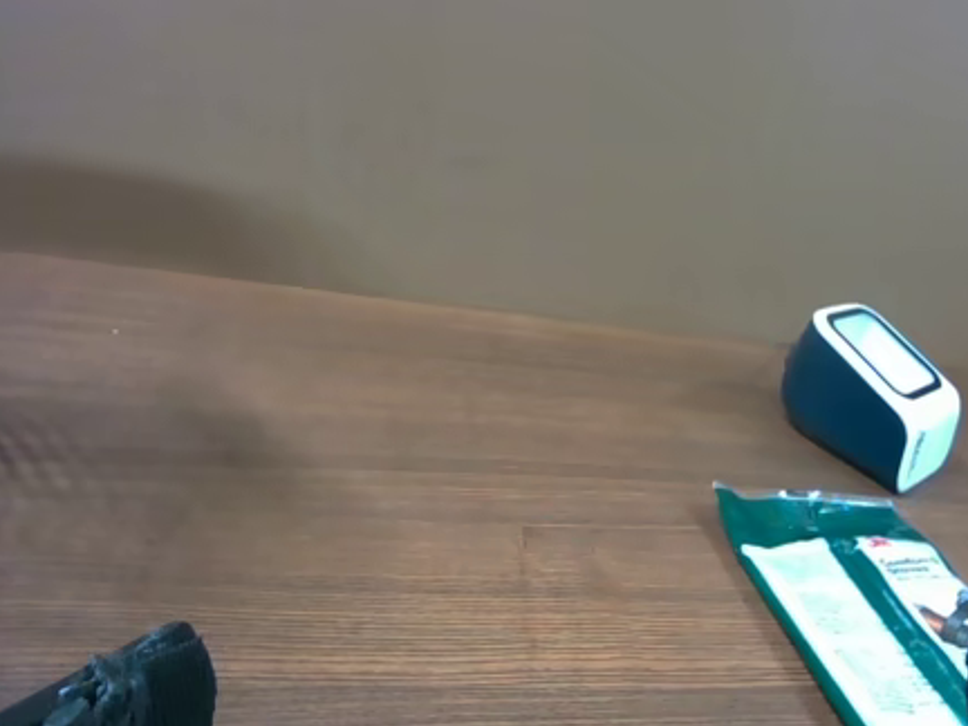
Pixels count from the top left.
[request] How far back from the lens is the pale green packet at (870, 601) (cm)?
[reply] 37.7 centimetres.
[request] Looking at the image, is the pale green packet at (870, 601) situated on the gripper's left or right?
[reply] Right.
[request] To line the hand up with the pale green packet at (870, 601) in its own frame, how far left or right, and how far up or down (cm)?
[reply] 14.5 centimetres right, 18.6 centimetres down.
